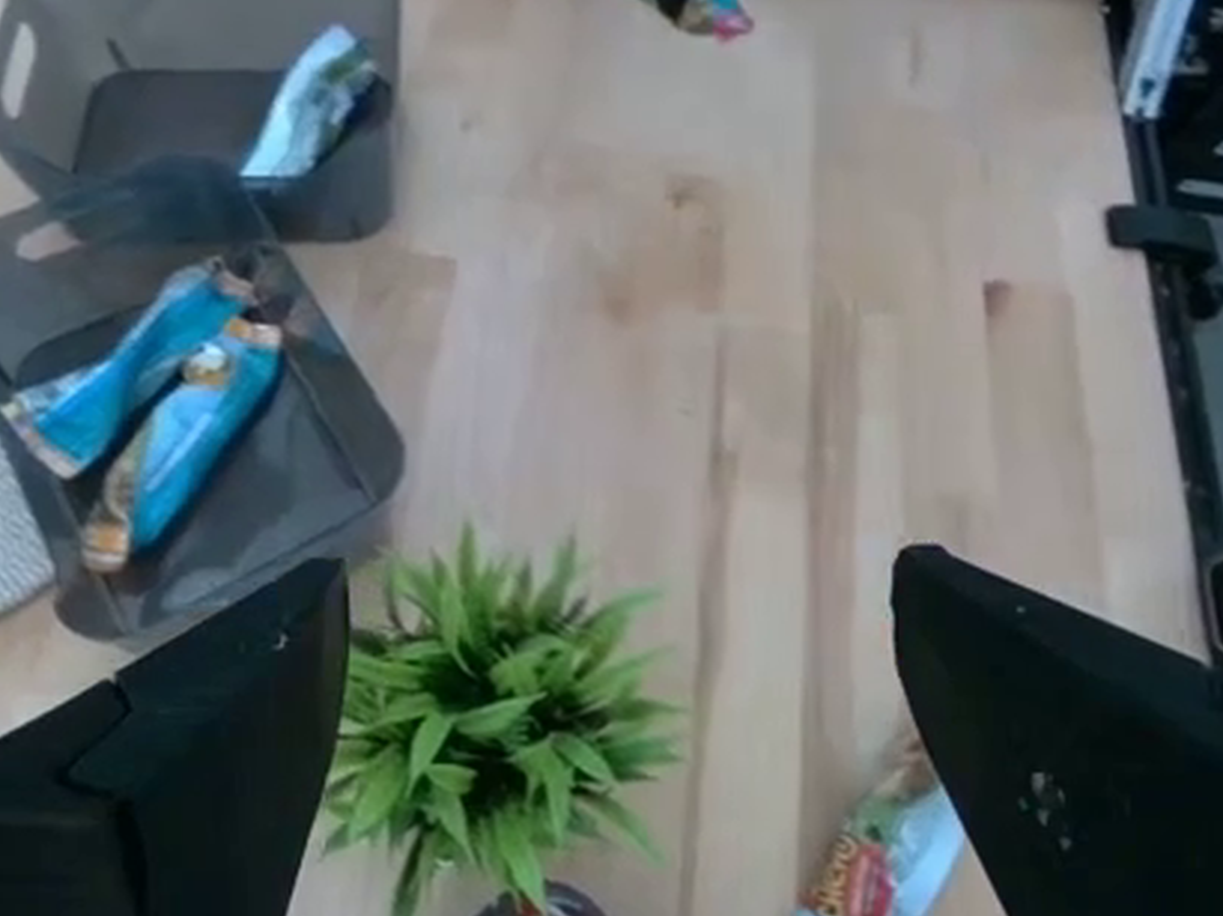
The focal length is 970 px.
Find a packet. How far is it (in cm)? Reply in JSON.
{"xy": [905, 836], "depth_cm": 37.8}
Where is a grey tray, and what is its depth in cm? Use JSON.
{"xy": [153, 34], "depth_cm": 54.4}
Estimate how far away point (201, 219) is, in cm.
46.6
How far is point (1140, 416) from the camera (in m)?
0.489
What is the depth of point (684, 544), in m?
0.448
